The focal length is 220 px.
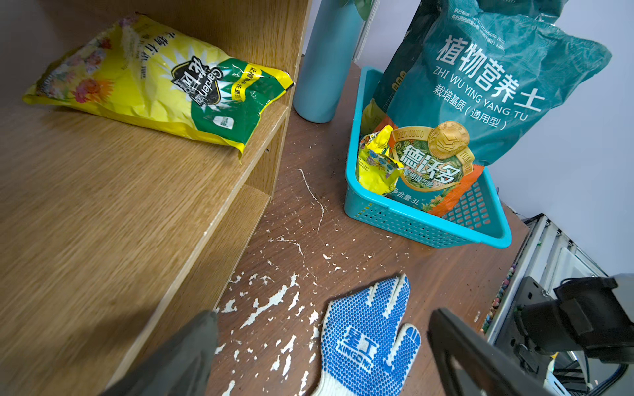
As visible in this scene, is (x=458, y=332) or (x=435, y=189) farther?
(x=435, y=189)

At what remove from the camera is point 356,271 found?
342 millimetres

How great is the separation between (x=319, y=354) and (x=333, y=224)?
171 mm

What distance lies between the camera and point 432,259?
1.299 ft

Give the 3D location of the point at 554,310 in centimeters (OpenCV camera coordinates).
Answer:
(34.3, 15.9, 32.5)

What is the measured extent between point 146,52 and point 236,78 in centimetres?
5.9

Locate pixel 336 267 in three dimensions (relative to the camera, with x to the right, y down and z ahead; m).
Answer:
(0.026, 0.103, 0.335)

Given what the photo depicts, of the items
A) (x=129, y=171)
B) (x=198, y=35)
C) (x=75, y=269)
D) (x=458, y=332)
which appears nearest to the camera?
(x=458, y=332)

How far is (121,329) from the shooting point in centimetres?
10.3

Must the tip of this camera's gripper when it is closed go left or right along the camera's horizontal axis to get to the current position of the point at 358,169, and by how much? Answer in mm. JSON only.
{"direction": "right", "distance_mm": 57}

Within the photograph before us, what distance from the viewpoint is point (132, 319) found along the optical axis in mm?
106

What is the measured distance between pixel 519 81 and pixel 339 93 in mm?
288

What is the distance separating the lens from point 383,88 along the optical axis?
16.88 inches

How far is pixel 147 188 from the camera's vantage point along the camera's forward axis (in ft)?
0.460

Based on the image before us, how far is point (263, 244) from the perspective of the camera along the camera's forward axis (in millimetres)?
321

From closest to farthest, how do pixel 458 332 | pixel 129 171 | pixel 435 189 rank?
pixel 458 332 → pixel 129 171 → pixel 435 189

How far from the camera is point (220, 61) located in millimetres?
175

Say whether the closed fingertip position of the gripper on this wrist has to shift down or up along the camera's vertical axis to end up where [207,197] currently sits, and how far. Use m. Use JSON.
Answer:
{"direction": "up", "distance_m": 0.049}

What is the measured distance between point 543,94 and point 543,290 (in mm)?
346

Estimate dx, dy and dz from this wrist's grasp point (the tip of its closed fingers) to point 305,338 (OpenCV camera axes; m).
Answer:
(-0.017, 0.115, 0.179)

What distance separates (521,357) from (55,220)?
539 millimetres

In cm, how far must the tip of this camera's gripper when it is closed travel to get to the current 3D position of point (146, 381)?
5.9

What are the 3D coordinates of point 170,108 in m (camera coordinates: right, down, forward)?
(-0.096, -0.052, 0.144)

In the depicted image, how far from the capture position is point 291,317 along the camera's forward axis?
11.08 inches

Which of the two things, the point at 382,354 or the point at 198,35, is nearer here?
the point at 198,35

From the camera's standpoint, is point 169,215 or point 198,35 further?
point 198,35

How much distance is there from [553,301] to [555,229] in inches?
13.20
